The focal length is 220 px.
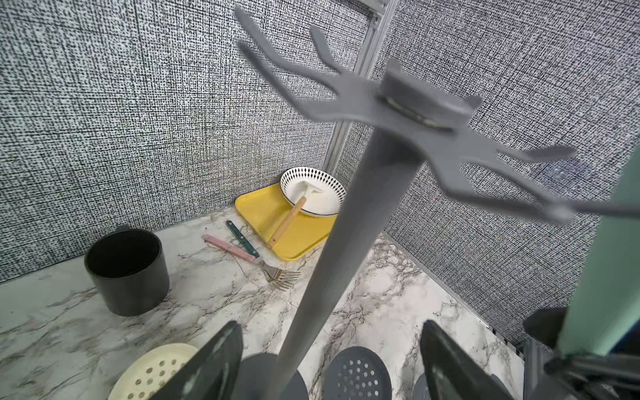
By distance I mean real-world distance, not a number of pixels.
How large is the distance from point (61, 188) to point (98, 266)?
0.129 meters

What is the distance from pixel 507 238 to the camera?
51.9 centimetres

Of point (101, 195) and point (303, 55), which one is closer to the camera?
point (101, 195)

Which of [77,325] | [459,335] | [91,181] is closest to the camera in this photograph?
[77,325]

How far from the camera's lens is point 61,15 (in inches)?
9.67

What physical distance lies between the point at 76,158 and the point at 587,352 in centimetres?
53.2

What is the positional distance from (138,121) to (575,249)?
830 mm

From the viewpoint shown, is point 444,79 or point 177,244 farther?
point 444,79

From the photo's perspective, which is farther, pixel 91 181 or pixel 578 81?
pixel 578 81

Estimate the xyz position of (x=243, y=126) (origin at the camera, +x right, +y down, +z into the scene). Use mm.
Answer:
(-180, -156, 480)

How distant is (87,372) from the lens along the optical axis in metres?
0.276

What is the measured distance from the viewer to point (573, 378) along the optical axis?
96 millimetres

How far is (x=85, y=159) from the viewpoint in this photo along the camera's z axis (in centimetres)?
32.6

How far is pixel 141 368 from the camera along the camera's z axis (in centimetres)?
25.7

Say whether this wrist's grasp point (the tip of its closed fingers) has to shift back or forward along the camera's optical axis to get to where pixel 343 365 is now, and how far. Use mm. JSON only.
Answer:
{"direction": "forward", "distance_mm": 261}

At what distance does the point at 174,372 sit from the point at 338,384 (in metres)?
0.356

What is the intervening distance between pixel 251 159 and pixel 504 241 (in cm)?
62.7

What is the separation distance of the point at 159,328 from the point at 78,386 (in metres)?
0.086

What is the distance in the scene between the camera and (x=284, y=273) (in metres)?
0.453

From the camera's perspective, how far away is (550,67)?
40.4 centimetres

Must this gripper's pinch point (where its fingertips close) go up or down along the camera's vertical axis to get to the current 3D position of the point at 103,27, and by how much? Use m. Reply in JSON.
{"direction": "up", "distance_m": 0.250}

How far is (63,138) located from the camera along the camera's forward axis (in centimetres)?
30.0

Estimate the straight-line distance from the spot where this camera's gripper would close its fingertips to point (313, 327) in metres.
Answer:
0.039

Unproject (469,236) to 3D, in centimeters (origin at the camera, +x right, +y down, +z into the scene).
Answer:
(36.4, 7.8, 57.0)

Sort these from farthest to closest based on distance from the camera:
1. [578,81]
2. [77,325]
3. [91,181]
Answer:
[578,81], [91,181], [77,325]

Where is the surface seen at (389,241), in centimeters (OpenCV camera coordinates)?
(17.6, 9.9, 63.2)

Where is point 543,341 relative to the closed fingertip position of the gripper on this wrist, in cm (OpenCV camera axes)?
(9.9, 0.8, 0.7)
